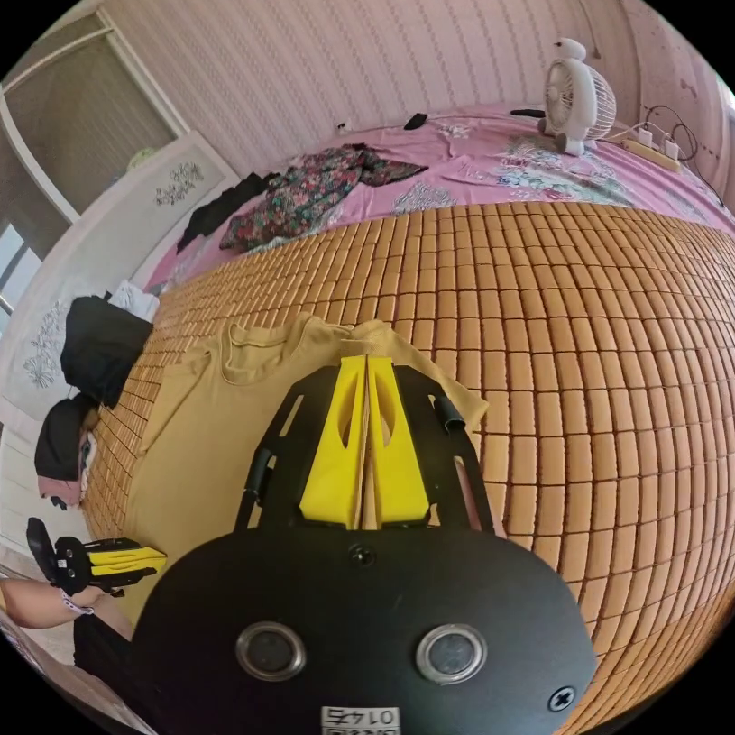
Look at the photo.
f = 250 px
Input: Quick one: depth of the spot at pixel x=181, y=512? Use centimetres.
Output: I'd say 25.1 cm.
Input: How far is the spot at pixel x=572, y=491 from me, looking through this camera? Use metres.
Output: Its depth is about 0.143 m.
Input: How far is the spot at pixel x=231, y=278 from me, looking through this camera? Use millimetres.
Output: Around 498 mm.
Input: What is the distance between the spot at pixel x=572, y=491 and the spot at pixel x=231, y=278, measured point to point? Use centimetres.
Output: The distance is about 65.3 cm.
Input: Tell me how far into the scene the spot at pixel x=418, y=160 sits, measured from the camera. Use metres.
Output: 0.484 m.
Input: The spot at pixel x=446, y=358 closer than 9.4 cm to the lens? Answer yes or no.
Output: No
